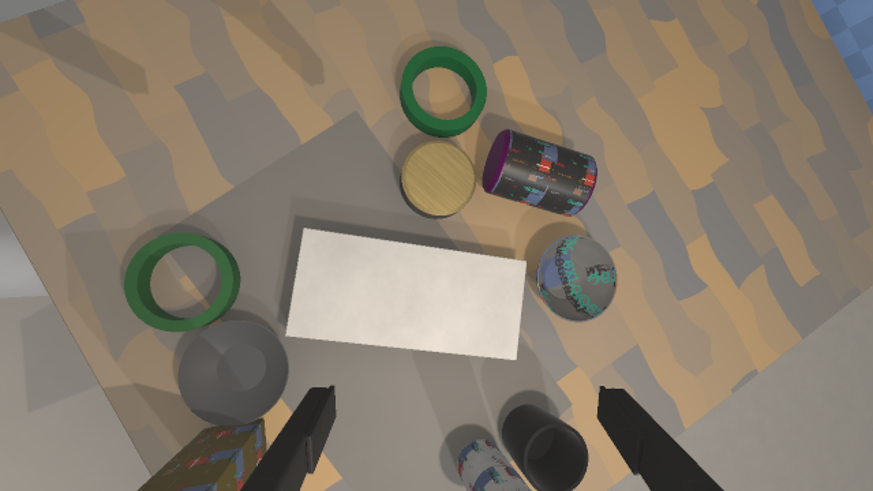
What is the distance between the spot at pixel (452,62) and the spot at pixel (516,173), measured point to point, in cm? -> Around 16.6 cm.
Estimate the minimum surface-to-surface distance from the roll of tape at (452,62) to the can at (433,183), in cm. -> Around 1.6 cm.
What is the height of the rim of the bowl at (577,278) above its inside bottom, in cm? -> Around 3.3 cm.
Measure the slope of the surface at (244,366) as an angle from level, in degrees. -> Around 0°.
